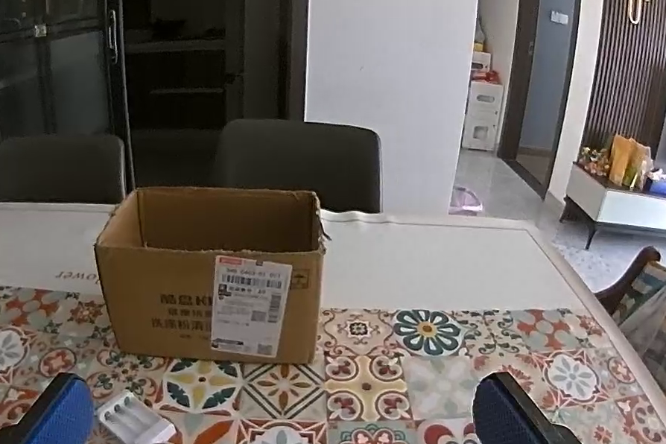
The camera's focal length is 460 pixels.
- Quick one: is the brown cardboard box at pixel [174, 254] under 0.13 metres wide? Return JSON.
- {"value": false}
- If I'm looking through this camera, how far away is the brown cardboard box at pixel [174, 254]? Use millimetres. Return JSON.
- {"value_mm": 448}
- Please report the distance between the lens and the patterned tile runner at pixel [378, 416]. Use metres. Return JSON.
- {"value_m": 0.458}
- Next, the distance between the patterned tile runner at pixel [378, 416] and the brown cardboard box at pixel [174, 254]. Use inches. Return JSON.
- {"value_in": 10.7}
